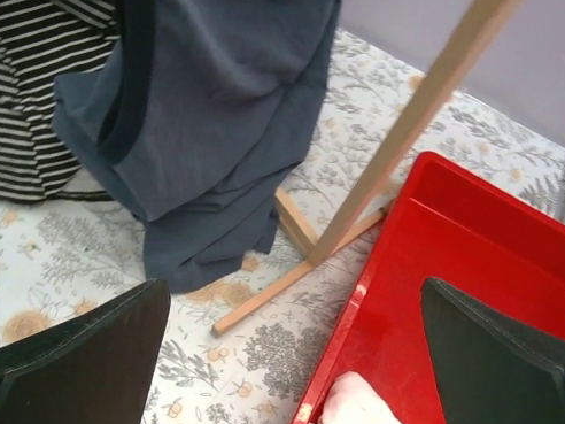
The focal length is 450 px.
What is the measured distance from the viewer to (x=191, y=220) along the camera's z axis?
45.7cm

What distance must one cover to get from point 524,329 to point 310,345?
1.316 ft

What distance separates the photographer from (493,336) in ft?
0.302

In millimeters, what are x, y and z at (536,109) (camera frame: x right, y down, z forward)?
(393, -158, 686)

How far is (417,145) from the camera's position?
2.088 ft

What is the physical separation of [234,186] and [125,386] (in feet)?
1.193

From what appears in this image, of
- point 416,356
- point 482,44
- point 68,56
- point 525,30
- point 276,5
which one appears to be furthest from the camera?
point 525,30

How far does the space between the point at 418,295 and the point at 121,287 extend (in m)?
0.332

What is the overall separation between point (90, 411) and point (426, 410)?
450 mm

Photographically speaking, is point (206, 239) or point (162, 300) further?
point (206, 239)

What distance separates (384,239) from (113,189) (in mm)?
270

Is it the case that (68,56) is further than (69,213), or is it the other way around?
(69,213)

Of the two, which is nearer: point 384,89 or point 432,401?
point 432,401

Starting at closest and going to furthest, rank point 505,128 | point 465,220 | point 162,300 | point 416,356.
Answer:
1. point 162,300
2. point 416,356
3. point 465,220
4. point 505,128

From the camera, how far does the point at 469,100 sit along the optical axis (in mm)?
699

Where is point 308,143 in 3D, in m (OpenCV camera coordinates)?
(0.030, -0.079, 0.520)

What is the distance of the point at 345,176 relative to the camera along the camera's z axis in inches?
23.15

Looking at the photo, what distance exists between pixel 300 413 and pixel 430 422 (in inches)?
6.77

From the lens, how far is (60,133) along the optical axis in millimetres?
435

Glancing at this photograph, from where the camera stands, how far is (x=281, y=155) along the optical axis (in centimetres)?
50.2

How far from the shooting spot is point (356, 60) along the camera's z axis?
0.692m

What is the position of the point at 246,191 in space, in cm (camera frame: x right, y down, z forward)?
(-3.8, -2.2, 48.2)

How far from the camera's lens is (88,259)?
1.570 ft
